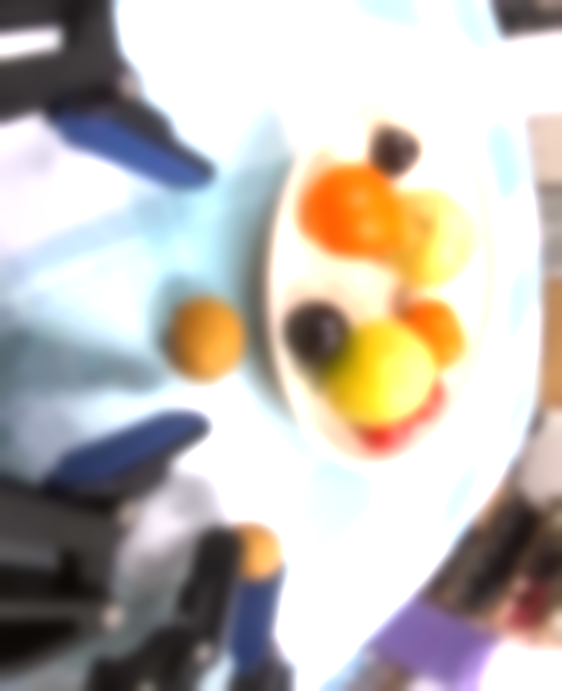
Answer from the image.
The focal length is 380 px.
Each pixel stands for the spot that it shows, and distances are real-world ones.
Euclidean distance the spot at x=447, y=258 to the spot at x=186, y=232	10.9 cm.
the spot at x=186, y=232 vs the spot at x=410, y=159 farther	The spot at x=410, y=159.
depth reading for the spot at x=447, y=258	15.2 cm.
